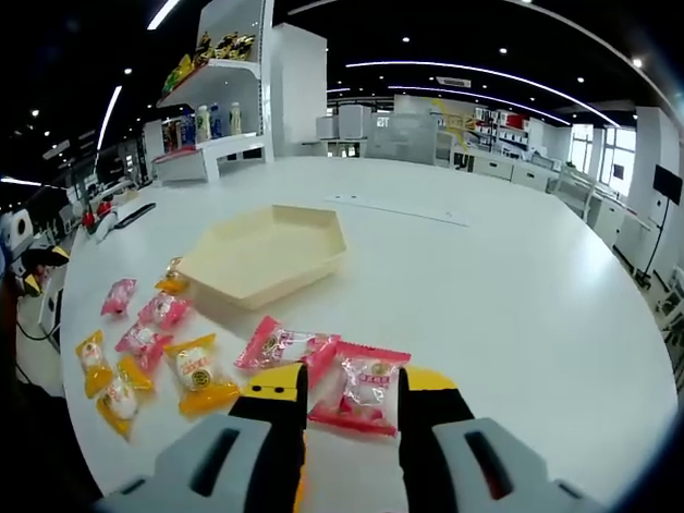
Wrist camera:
true distance the pink-wrapped marshmallow located at x=361, y=387 to the shallow cream hexagonal bowl located at x=265, y=252 (centimeters) = 21.8
the shallow cream hexagonal bowl located at x=265, y=252 depth estimate (centimeters) = 28.7
depth to the pink-wrapped marshmallow located at x=361, y=387 (centimeters) = 11.9
distance between the surface at x=261, y=376 and the surface at x=276, y=71 (centimeters) = 307.6
the surface at x=261, y=376 distance from lens (centimeters) = 8.1
the surface at x=391, y=223 to the surface at x=466, y=187 dist (centimeters) = 38.2
estimated 3D distance, the surface at x=534, y=173 to the surface at x=284, y=160 (centimeters) = 217.0
the surface at x=534, y=173 depth (from camera) (centimeters) = 149.7
